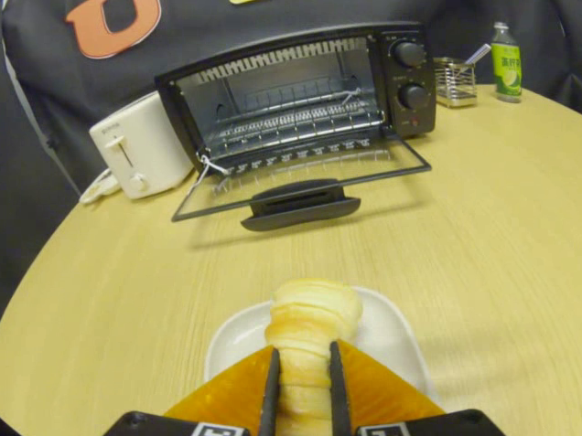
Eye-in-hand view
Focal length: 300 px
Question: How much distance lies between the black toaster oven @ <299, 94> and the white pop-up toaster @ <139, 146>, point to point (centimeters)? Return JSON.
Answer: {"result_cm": 29.6}

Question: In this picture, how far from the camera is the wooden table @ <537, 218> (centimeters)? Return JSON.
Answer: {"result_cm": 20.4}

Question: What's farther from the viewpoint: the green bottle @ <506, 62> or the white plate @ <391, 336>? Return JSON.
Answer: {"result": "green bottle"}

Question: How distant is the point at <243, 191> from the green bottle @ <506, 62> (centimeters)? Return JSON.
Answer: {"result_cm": 55.0}

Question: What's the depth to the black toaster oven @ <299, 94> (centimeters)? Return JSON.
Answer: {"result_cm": 50.3}

